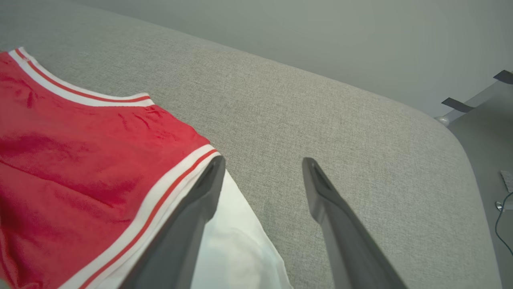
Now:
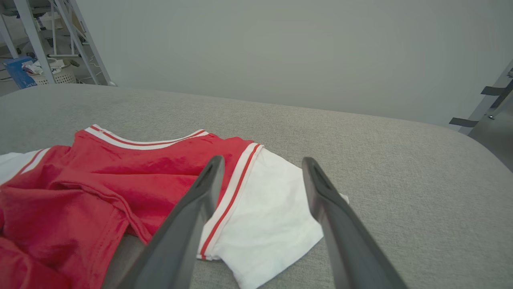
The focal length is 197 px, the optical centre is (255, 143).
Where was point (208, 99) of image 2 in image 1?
[123, 28]
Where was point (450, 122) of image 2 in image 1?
[443, 101]
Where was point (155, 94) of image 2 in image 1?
[49, 11]
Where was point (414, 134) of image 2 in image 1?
[387, 130]
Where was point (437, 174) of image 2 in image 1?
[387, 201]
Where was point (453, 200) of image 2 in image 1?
[389, 245]
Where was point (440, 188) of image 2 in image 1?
[382, 224]
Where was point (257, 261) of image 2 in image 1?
out of view
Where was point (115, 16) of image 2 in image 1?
out of view
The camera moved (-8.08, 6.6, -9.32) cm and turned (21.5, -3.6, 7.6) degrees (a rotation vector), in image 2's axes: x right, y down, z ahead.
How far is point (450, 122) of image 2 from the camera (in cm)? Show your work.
Same point in image 1: (443, 101)
Lens distortion: too large to triangulate
Estimated depth ≈ 50.2 cm
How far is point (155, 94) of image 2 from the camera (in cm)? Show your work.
Same point in image 1: (49, 11)
Lens distortion: too large to triangulate
Estimated depth ≈ 41.8 cm
